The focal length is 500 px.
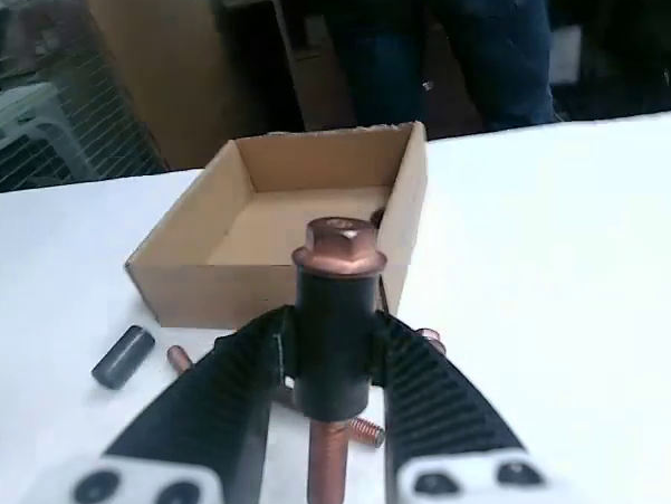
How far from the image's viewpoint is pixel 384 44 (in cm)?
92.3

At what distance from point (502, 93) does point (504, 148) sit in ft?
1.86

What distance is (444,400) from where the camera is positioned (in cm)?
9.8

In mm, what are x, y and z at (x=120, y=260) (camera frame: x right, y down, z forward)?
(-172, 7, 409)

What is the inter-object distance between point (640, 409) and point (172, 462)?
0.665 feet

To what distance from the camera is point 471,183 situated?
1.267 feet

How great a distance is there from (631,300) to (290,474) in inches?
7.50

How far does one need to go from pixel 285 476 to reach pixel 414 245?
0.17 metres

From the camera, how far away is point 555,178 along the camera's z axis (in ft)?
1.20

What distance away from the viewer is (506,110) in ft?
3.11

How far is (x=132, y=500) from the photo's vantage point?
7.3 centimetres

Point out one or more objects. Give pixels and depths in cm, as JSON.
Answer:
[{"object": "bolt", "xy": [339, 245], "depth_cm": 12.1}, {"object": "box", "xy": [184, 286], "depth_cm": 29.1}, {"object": "sleeve", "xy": [335, 358], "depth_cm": 12.7}]

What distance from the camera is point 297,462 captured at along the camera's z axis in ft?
0.75

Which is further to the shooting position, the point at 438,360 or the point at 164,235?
the point at 164,235

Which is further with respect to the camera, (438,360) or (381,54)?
(381,54)

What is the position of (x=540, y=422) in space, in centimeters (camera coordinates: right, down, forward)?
(8.8, 7.3, 21.6)

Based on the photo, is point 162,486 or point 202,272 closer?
point 162,486

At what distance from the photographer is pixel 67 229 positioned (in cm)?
47.7
